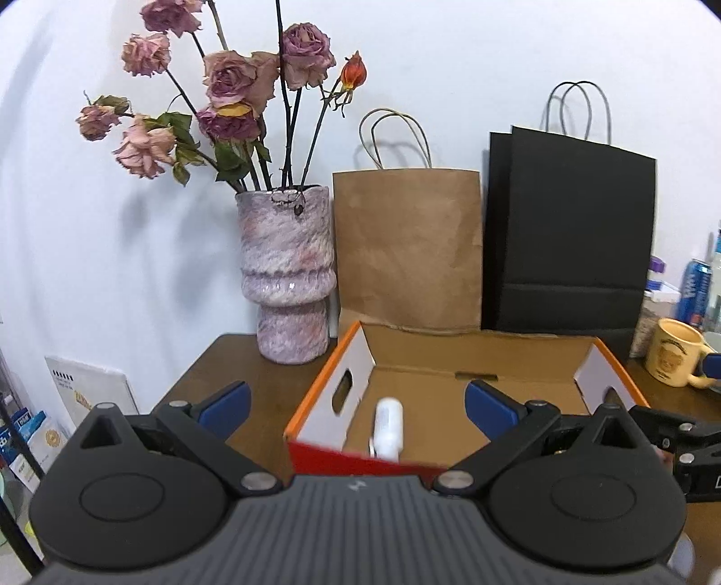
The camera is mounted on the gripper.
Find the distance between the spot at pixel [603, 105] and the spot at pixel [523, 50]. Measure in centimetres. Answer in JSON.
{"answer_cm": 16.7}
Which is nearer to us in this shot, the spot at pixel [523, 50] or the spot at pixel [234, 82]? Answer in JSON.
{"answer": "spot at pixel [234, 82]"}
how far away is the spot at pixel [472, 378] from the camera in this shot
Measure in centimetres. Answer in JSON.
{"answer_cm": 42.3}
